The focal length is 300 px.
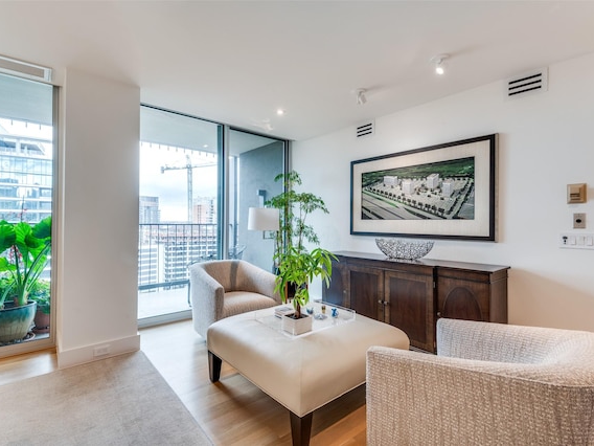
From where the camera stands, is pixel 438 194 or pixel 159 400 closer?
pixel 159 400

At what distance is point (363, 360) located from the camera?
1.80m

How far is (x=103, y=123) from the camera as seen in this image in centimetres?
260

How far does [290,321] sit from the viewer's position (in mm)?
2002

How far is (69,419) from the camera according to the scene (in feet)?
5.87

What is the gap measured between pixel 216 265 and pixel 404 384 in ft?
8.01

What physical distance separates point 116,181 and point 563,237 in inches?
145

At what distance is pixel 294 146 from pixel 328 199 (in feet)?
3.80

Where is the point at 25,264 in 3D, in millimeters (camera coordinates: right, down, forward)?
(-2499, 379, 2689)

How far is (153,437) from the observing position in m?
1.66

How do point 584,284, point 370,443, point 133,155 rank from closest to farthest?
point 370,443
point 584,284
point 133,155

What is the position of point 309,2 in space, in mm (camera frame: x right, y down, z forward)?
(67, -1265, 1720)

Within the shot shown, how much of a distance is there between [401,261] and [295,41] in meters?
2.03

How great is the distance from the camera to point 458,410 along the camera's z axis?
41.8 inches

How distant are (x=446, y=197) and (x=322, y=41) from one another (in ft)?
5.97

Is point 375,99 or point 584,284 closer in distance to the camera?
point 584,284

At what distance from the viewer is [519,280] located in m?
2.52

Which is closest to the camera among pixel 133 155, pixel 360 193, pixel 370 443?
pixel 370 443

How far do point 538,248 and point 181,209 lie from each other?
3590mm

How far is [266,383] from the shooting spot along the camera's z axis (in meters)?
1.67

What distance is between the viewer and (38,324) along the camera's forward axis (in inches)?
111

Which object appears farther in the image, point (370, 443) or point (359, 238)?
point (359, 238)

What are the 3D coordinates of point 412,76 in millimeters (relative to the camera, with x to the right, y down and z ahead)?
(983, -1245, 2576)
